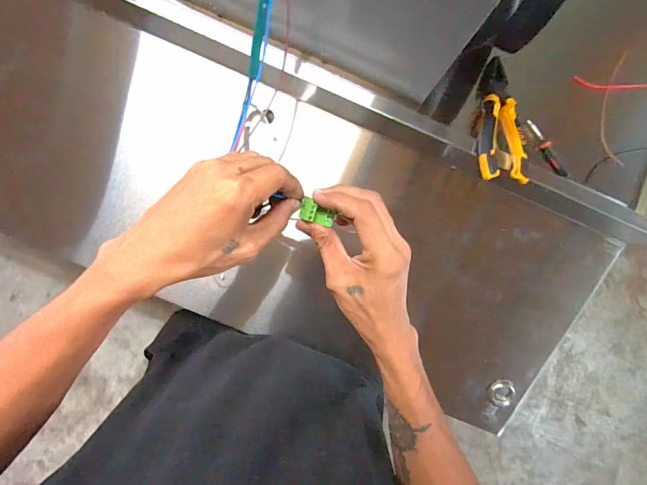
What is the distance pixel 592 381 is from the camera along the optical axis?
1.446 meters

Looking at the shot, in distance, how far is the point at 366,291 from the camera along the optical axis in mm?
313

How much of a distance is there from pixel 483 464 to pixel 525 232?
1.233 metres

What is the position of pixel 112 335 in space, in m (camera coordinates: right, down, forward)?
(-0.745, 0.329, 1.313)

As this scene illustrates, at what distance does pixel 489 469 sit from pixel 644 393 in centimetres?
69.5

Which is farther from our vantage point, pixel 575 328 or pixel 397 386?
pixel 575 328

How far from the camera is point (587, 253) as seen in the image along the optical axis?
19.47 inches

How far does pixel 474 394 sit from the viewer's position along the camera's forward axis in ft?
1.832

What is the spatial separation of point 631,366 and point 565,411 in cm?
32.7

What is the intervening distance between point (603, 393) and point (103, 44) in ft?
8.067

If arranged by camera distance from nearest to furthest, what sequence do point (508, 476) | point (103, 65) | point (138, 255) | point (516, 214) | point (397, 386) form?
point (138, 255), point (397, 386), point (516, 214), point (508, 476), point (103, 65)

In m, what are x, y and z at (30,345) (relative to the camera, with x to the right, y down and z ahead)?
(-0.202, 0.071, 0.257)

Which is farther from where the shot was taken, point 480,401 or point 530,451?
point 530,451

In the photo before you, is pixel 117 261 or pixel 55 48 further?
pixel 55 48

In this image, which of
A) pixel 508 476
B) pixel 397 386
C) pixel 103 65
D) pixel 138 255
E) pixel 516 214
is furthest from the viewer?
pixel 103 65

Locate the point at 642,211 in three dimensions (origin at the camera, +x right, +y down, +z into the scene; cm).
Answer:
(40.0, -3.9, 46.7)

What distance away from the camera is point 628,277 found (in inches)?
58.30

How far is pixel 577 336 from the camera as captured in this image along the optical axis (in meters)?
1.449

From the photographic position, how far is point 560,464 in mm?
1401

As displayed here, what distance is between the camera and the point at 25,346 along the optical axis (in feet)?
0.844

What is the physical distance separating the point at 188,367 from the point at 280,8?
44.1 cm

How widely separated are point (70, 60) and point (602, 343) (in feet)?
7.846

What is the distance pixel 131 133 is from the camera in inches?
55.13
